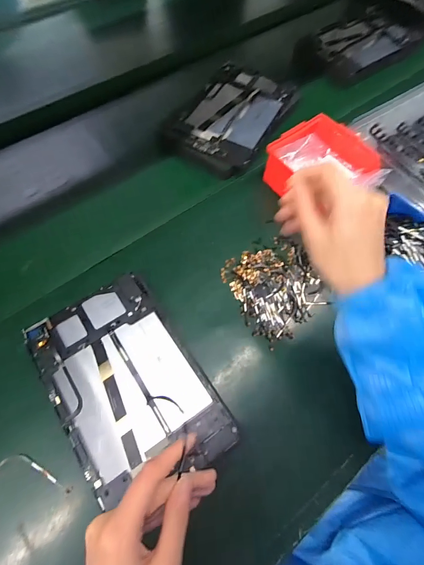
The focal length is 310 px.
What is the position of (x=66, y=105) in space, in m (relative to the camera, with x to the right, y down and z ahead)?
(-0.322, -0.393, 0.680)

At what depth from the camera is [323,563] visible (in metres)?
0.296

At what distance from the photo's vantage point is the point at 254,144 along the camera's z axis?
51.1 centimetres

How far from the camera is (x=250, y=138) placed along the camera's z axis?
1.696 ft

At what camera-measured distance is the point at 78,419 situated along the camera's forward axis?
32.7 centimetres

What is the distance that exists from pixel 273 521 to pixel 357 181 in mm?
442

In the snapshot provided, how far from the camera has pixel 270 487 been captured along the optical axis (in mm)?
321

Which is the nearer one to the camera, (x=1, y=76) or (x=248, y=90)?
(x=248, y=90)

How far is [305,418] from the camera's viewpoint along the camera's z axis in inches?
13.88

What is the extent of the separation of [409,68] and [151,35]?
669 mm

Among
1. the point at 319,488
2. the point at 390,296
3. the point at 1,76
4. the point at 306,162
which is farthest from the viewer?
the point at 1,76

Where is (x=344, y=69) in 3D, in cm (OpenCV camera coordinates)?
(26.2, -42.2, 60.7)

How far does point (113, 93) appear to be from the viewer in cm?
74.6

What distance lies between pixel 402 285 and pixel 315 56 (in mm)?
591

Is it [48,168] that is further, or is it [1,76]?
[1,76]

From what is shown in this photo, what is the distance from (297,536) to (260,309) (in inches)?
9.43

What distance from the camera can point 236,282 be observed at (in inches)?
16.67

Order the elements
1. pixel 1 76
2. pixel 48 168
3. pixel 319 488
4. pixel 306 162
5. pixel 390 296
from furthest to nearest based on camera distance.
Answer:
pixel 1 76 → pixel 48 168 → pixel 306 162 → pixel 319 488 → pixel 390 296

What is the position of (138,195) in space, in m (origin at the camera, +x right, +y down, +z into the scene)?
(-0.116, -0.137, 0.483)

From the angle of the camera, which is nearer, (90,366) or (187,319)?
(90,366)

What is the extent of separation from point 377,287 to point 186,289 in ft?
0.768

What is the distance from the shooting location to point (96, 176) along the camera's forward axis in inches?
19.97

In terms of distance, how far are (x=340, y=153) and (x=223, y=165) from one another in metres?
0.182
